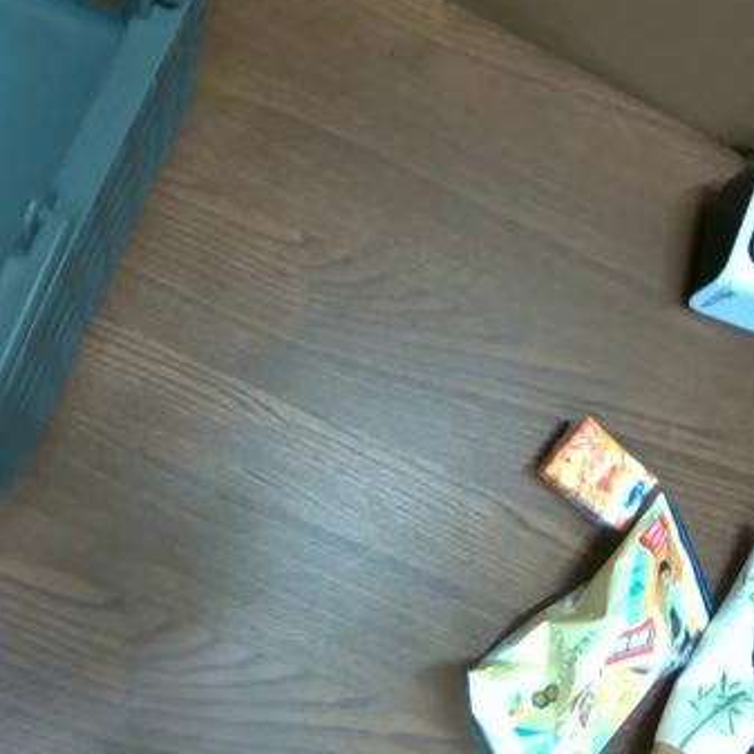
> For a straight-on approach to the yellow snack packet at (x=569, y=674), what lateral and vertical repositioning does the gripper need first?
right 13.7 cm; down 32.7 cm
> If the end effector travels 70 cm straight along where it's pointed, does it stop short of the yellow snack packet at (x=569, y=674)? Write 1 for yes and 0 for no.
0
